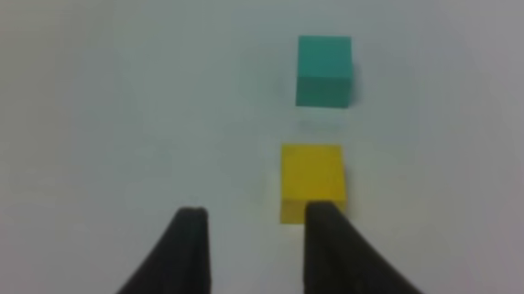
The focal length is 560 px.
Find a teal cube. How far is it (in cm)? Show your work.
Location: (325, 57)
Edges: (324, 106), (326, 36)
Apparent size = √((326 - 324)² + (106 - 36)²) = 70 px
True size ≈ 5.3 cm
Distance from the camera = focal length · true size / apparent size = 560 · 5.3 / 70 = 42.4 cm
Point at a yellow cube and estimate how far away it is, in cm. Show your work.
Location: (313, 168)
Edges: (281, 184), (344, 184)
Apparent size = 344 - 281 = 63 px
True size ≈ 4.0 cm
Distance from the camera = focal length · true size / apparent size = 560 · 4.0 / 63 = 35.6 cm
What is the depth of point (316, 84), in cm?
41.3
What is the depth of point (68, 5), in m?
0.516
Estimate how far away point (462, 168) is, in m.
0.395
